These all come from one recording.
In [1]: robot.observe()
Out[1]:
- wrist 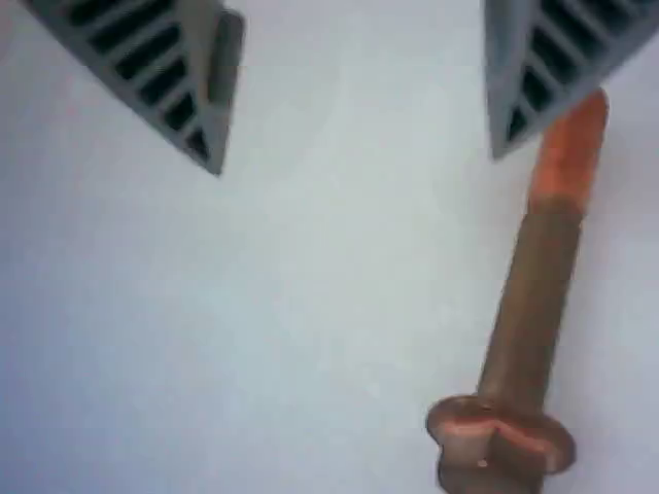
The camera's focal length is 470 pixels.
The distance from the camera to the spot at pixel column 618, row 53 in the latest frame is 7.2 cm.
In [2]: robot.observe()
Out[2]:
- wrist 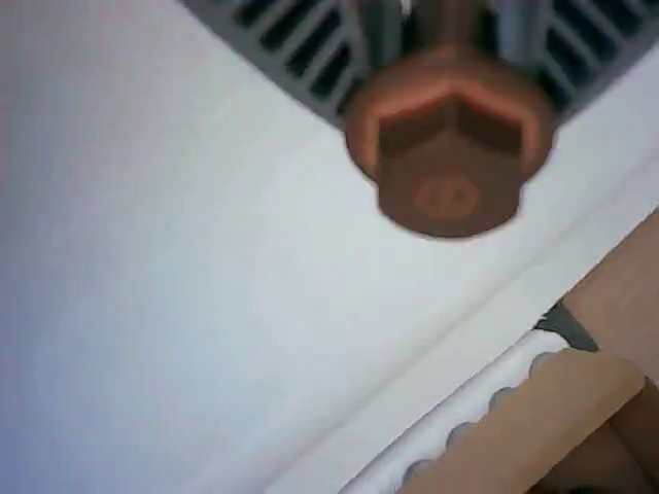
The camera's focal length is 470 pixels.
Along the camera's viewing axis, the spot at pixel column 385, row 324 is 24.0 cm out.
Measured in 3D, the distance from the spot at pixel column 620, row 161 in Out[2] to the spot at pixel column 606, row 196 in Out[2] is 1.8 cm.
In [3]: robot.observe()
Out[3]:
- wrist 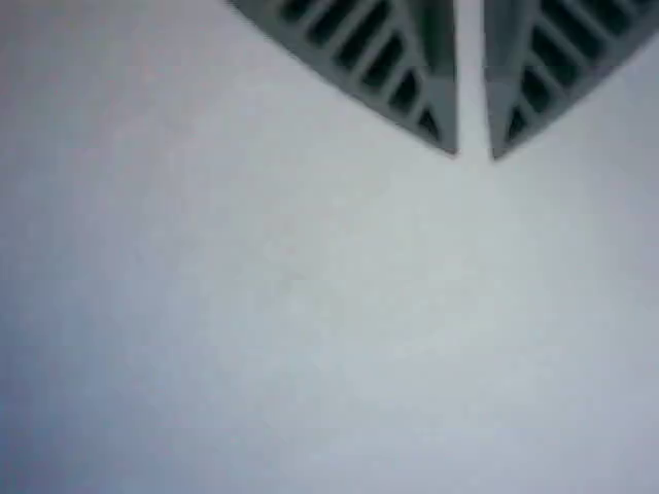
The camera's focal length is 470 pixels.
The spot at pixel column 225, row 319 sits 17.0 cm from the camera.
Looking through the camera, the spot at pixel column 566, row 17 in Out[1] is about 7.0 cm away.
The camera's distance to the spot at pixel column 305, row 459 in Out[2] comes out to 24.8 cm.
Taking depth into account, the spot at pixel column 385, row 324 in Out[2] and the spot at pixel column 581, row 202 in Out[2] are 11.0 cm apart.
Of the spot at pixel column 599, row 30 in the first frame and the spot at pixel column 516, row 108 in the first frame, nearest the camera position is the spot at pixel column 599, row 30 in the first frame.
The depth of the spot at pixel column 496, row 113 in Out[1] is 9.1 cm.
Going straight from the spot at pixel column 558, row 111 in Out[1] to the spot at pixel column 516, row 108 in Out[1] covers 0.7 cm.
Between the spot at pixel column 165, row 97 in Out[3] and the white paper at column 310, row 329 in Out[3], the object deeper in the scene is the spot at pixel column 165, row 97 in Out[3].
